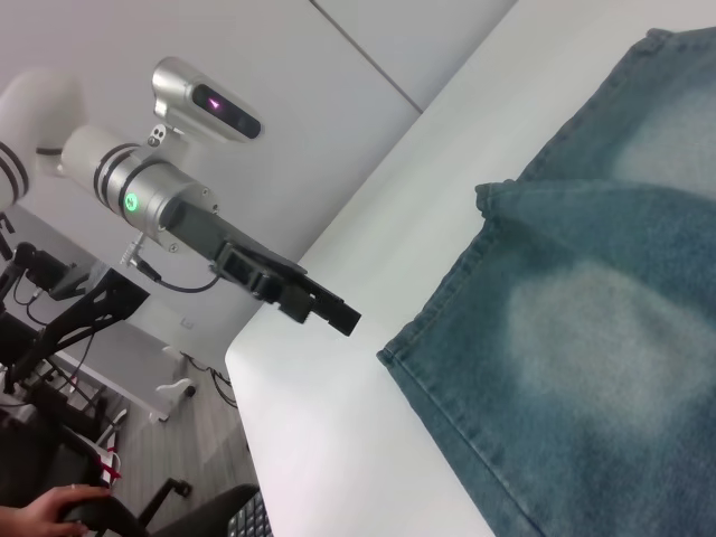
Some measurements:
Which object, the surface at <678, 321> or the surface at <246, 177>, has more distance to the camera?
It would be the surface at <246, 177>.
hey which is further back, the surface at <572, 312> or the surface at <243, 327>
The surface at <243, 327>, I'd say.
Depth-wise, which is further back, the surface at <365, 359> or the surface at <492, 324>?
The surface at <365, 359>, by depth.
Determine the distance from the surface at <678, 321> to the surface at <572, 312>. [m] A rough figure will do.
About 0.07 metres, straight-line.
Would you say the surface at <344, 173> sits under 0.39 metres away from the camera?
no
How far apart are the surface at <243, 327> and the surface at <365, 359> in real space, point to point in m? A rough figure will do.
Best guess: 0.36 metres.
